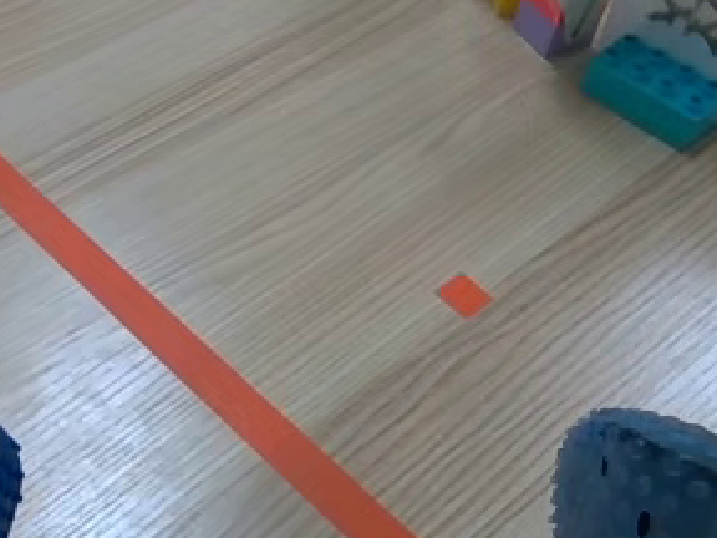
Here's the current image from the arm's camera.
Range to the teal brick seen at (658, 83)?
Roughly 54.1 centimeters
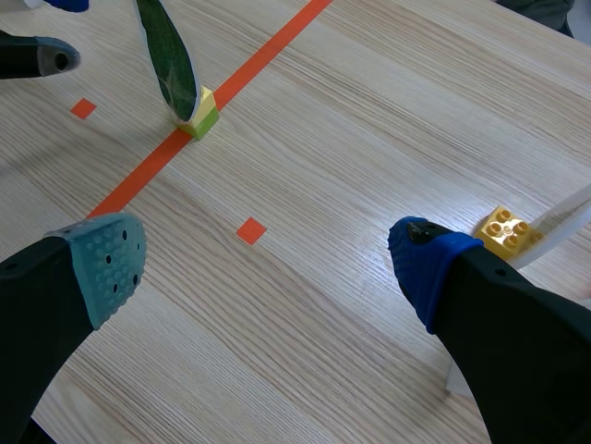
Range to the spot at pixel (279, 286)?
Roughly 29.9 centimeters
